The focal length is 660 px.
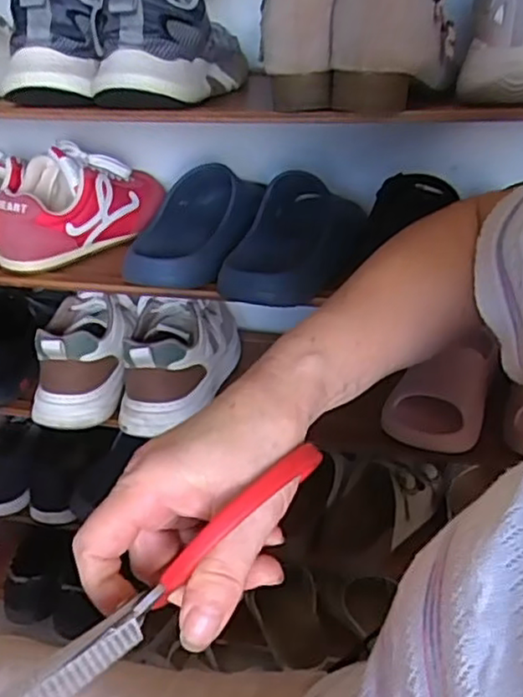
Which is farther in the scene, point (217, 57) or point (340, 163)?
point (340, 163)

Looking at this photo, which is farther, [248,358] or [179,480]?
[248,358]

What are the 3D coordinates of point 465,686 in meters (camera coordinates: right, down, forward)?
(0.066, 0.108, 0.218)

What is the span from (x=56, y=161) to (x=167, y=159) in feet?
0.564

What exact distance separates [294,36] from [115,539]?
39.3 centimetres

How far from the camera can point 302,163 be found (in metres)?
0.796

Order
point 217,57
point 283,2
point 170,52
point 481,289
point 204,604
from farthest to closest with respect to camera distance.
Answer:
point 217,57 → point 170,52 → point 283,2 → point 481,289 → point 204,604

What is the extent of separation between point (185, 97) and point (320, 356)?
1.119 ft

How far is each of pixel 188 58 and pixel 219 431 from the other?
0.408 metres

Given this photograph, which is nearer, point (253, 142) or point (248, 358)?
point (253, 142)

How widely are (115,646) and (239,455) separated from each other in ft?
0.278

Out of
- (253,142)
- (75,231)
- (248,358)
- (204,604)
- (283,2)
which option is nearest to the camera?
(204,604)

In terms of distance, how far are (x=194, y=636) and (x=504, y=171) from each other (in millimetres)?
679

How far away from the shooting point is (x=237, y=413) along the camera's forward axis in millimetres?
282

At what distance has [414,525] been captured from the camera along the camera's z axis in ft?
2.695

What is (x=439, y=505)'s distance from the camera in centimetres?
84.8

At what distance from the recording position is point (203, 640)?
263mm

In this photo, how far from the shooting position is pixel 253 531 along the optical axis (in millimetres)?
268

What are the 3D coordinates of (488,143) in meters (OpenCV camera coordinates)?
(0.252, -0.228, 0.727)

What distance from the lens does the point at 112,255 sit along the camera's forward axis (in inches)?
29.52

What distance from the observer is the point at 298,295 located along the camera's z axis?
1.974 feet

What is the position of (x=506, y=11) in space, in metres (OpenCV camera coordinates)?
(0.183, -0.251, 0.483)

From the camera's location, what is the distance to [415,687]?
238 mm
